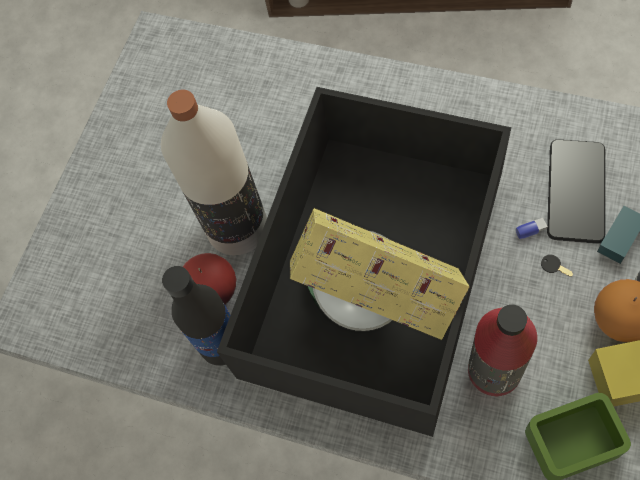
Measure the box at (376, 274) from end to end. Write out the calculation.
True size ≈ 19.6 cm
Edges: (299, 242), (457, 308)
Size in the image = √((457 − 299)² + (308 − 242)²) = 171 px
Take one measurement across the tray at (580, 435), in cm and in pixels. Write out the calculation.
True size ≈ 10.4 cm
Edges: (534, 452), (619, 421)
Size in the image = √((619 − 534)² + (452 − 421)²) = 90 px
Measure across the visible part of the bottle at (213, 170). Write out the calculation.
True size ≈ 8.3 cm
Edges: (181, 188), (243, 154)
Size in the image = √((243 − 181)² + (188 − 154)²) = 71 px
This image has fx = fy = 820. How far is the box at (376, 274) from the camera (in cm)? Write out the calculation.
Distance from the camera = focal length × true size ÷ size in the image = 820 × 19.6 ÷ 171 = 94.0 cm
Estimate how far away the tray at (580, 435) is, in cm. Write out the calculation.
Distance from the camera = focal length × true size ÷ size in the image = 820 × 10.4 ÷ 90 = 94.8 cm
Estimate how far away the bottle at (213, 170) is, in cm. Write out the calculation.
Distance from the camera = focal length × true size ÷ size in the image = 820 × 8.3 ÷ 71 = 95.9 cm
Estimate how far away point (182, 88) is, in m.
1.260
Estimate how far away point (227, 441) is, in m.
1.743
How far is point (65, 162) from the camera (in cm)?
207.7
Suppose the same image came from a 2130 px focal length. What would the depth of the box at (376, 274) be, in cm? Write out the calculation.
Distance from the camera = focal length × true size ÷ size in the image = 2130 × 19.6 ÷ 171 = 244.1 cm
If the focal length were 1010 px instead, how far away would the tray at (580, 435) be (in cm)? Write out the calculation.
Distance from the camera = focal length × true size ÷ size in the image = 1010 × 10.4 ÷ 90 = 116.7 cm
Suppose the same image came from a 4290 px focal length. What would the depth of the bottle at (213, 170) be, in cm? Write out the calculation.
Distance from the camera = focal length × true size ÷ size in the image = 4290 × 8.3 ÷ 71 = 501.5 cm
